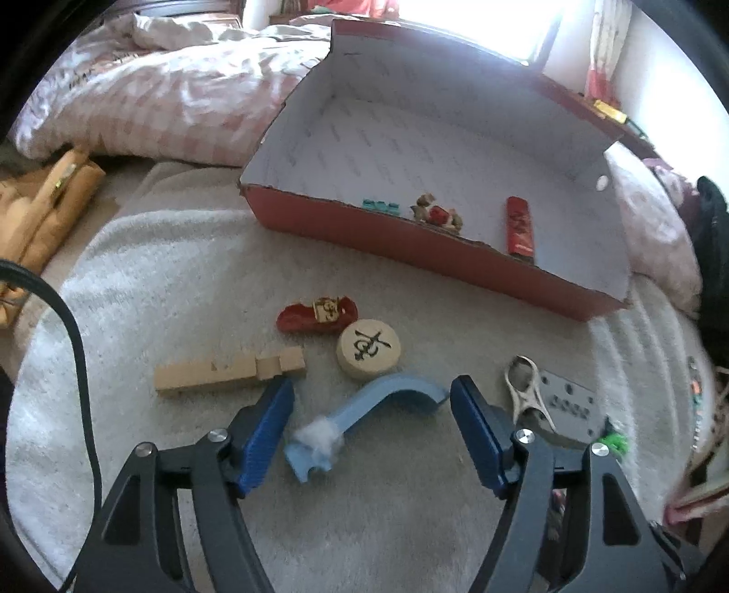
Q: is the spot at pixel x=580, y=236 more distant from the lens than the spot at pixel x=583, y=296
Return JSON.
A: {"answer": true}
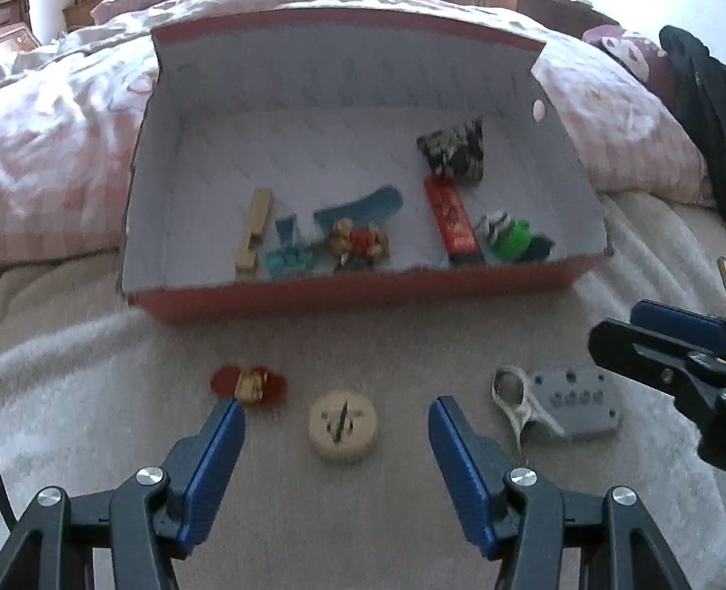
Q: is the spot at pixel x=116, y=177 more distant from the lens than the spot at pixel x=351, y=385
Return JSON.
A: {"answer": true}
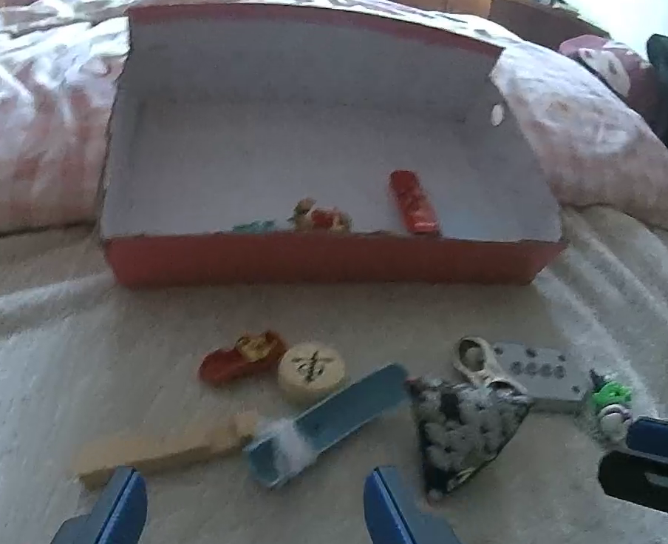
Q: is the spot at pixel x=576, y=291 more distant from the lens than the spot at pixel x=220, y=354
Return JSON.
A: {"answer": true}
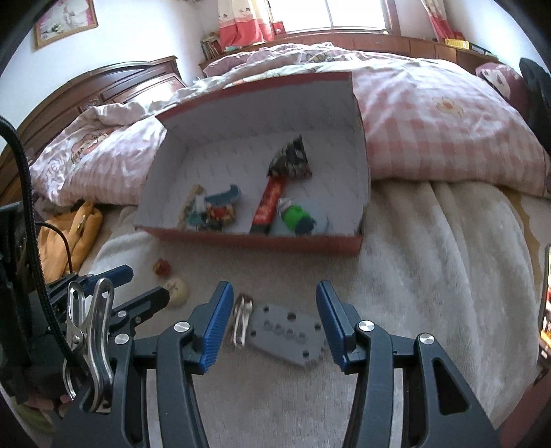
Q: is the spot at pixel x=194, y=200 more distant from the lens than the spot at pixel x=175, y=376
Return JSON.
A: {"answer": true}
